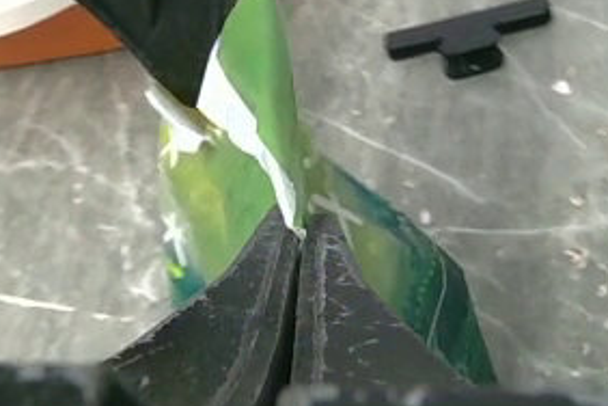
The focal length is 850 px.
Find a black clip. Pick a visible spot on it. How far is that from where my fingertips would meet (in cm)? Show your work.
Where the fingertips would meet: pixel (308, 231), depth ≈ 14.9 cm
Black clip: pixel (466, 39), depth ≈ 49.0 cm
Ahead = object depth - fingertip depth = 49.0 - 14.9 = 34.1 cm
Right of the fingertips ≈ 7.8 cm
Down from the fingertips ≈ -7.0 cm
Straight-line distance = √(ahead² + right² + down²) = √(34.1² + 7.8² + (-7.0)²) = 35.7 cm
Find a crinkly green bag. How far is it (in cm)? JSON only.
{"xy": [238, 156], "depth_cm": 16.1}
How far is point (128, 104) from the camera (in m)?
0.57
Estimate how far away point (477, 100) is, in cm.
48.6
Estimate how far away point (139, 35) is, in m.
0.27
